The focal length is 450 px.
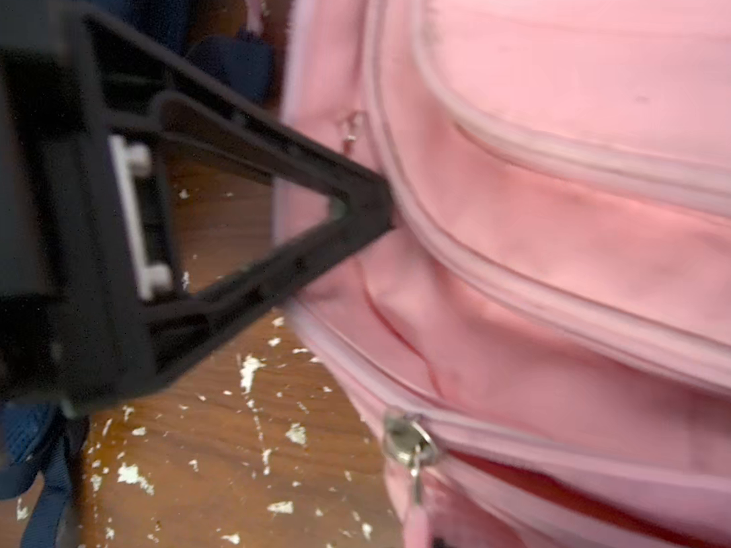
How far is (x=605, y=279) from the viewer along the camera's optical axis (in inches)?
3.72

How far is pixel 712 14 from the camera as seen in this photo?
0.09 m

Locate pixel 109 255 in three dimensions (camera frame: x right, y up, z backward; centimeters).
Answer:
(-5.0, 0.3, -9.2)

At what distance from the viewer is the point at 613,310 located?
9.2 cm

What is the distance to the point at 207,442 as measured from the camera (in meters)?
0.23

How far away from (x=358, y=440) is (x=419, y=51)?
0.14m

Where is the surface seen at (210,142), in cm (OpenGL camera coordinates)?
(-3.8, 3.0, -11.7)

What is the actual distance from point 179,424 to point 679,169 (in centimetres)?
24.0

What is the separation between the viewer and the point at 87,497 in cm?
25.8

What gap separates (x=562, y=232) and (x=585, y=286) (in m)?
0.01

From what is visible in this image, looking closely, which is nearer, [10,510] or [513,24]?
[513,24]

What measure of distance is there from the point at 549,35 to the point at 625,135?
0.100 ft

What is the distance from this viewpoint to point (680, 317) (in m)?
0.09

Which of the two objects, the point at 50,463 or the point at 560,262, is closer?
the point at 560,262

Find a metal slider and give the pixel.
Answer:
[406, 434]

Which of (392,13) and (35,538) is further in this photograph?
(35,538)

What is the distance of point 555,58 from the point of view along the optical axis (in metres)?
0.11

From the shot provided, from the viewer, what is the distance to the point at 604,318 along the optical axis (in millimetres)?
93
